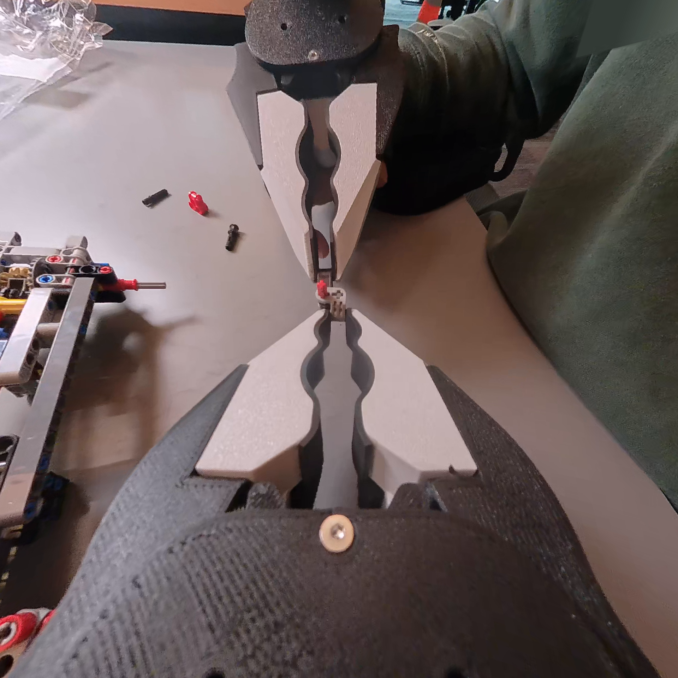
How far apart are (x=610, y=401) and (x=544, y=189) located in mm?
153

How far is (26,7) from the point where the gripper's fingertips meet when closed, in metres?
0.548

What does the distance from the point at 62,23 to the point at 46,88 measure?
7.4cm

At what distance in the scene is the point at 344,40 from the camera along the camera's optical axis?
146 mm

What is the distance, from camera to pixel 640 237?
0.157m

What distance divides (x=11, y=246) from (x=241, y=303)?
0.130 metres

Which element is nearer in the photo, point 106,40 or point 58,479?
point 58,479

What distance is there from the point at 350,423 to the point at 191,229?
203mm

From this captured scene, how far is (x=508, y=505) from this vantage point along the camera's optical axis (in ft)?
0.191

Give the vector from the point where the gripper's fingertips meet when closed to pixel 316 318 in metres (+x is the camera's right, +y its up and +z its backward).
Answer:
(-0.010, -0.006, 0.032)

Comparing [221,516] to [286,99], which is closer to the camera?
[221,516]

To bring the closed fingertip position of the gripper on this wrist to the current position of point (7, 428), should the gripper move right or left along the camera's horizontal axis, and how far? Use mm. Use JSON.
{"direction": "left", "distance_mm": 173}

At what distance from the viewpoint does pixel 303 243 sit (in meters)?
0.149

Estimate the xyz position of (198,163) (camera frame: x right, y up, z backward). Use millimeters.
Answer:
(-139, 174, -282)

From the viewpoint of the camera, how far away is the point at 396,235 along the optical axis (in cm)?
25.5

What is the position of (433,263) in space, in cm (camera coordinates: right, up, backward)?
(8.0, 6.4, -24.1)

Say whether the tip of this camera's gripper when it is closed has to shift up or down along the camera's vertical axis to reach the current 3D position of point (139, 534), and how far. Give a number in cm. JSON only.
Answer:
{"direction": "down", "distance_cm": 5.1}

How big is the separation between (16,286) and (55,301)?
2.8 cm

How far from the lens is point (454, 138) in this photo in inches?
12.22

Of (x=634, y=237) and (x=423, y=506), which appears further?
(x=634, y=237)

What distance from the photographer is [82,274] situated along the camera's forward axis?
157mm

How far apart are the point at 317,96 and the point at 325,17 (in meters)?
0.032

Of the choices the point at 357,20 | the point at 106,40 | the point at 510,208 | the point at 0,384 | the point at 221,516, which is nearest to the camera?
the point at 221,516

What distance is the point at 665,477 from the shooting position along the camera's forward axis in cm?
15.9

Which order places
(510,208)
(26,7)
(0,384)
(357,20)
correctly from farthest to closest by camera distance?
(26,7) → (510,208) → (357,20) → (0,384)

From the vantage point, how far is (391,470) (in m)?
0.067

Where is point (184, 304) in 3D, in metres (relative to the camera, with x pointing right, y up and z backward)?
(-0.107, 0.024, -0.198)
